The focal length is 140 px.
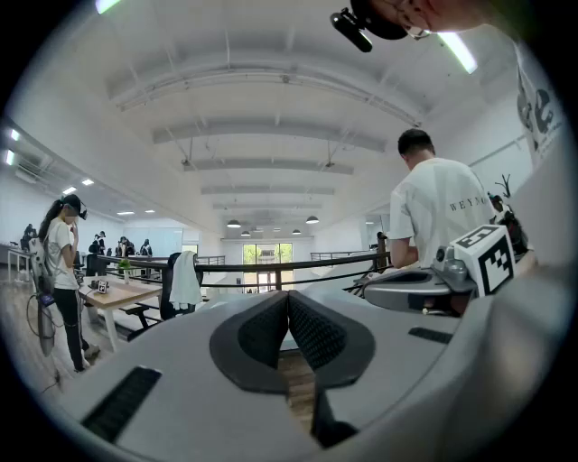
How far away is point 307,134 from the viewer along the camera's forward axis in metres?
2.655

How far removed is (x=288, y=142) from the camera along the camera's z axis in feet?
10.452

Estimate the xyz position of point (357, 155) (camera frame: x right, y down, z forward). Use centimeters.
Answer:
(208.8, -218.0, 357.9)

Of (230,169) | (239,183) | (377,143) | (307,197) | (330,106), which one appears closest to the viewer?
(330,106)

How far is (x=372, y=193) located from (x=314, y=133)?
2.645 meters

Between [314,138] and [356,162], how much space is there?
2.040m

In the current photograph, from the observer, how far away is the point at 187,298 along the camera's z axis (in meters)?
0.979

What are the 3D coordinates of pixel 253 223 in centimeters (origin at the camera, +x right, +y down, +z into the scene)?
(-175.3, -21.1, 672.1)

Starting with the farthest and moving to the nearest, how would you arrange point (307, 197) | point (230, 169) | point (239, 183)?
point (307, 197) > point (239, 183) > point (230, 169)

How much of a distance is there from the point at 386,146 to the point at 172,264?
507.0 centimetres

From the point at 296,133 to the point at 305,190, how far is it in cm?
310.0

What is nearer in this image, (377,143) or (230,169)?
(377,143)

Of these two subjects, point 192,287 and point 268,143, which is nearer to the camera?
point 192,287

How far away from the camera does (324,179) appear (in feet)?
16.268

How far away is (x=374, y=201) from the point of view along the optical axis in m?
3.840

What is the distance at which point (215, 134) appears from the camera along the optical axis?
2308 mm

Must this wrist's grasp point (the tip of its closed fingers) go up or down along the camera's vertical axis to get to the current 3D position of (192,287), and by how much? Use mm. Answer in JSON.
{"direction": "down", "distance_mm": 489}

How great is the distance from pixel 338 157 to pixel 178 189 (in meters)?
5.070

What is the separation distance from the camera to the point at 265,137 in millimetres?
2967

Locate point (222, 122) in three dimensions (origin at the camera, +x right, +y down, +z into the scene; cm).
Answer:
(-136.2, -219.7, 225.0)

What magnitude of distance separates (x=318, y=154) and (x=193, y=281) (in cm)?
416.9

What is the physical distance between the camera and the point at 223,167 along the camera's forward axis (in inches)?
145.09

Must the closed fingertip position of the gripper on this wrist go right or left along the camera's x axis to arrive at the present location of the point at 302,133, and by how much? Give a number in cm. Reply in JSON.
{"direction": "right", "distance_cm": 29.8}

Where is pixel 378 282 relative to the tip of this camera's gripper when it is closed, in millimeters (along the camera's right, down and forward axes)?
(113, 21, 44)

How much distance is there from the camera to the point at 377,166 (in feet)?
11.651

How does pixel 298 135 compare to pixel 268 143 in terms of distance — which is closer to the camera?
pixel 298 135

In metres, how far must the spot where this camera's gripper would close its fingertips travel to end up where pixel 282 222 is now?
6.823
